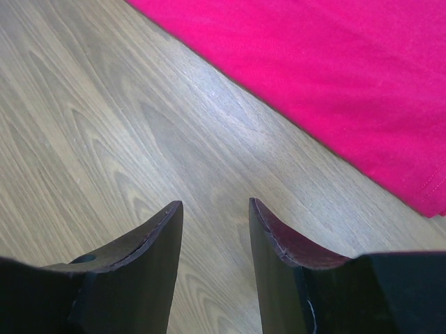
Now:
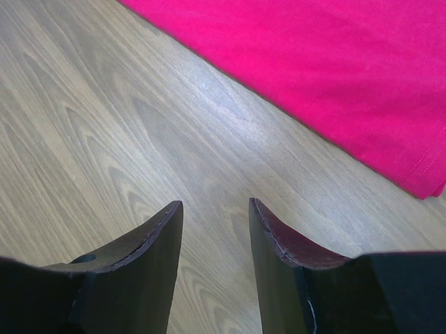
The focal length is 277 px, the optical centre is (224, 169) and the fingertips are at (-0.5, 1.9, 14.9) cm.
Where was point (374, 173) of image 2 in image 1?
[382, 190]
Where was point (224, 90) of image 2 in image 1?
[234, 99]
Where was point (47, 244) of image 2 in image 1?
[50, 247]
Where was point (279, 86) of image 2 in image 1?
[290, 98]
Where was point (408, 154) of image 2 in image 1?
[417, 172]
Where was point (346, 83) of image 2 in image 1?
[358, 98]
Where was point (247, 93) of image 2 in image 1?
[257, 103]
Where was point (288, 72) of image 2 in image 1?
[299, 84]
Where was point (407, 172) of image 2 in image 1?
[415, 191]
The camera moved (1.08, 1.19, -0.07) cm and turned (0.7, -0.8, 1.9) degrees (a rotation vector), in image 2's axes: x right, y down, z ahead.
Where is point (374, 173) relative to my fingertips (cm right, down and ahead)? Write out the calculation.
In image 1: (382, 190)
Lens distortion: small
Corrected for the turn = (382, 190) rotated by (-0.7, 0.8, -1.9) degrees = (388, 188)
Shift in y = 188 - 173 = 15 px
Pixels from centre = 188 - 169 = 19 px
Depth = (focal length × move down - pixels from centre × move ahead) / shift = (277 × 1.19 - 19 × (-0.07)) / 15 = (329.63 - (-1.33)) / 15 = 330.96 / 15 = 22.1 cm
Right of the camera ≈ 12.1 cm
Down from the camera ≈ 0.4 cm
From the fingertips = (right, down, depth) - fingertips = (12.1, 0.4, 22.1) - (-0.5, 1.9, 14.9) = (12.6, -1.5, 7.2) cm
Between the fingers? no
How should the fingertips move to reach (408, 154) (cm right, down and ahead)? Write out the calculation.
In image 1: (417, 172)
Lens distortion: small
Corrected for the turn = (417, 172) rotated by (-0.7, 0.8, -1.9) degrees = (423, 169)
Shift in x = 423 - 408 = 15 px
Pixels from centre = 423 - 224 = 199 px
Depth = (focal length × move right - pixels from centre × move ahead) / shift = (277 × 1.08 - 199 × (-0.07)) / 15 = (299.16 - (-13.93)) / 15 = 313.09 / 15 = 20.9 cm
Right of the camera ≈ 14.1 cm
Down from the camera ≈ -1.1 cm
From the fingertips = (right, down, depth) - fingertips = (14.1, -1.1, 20.9) - (-0.5, 1.9, 14.9) = (14.6, -3.0, 6.0) cm
Between the fingers? no
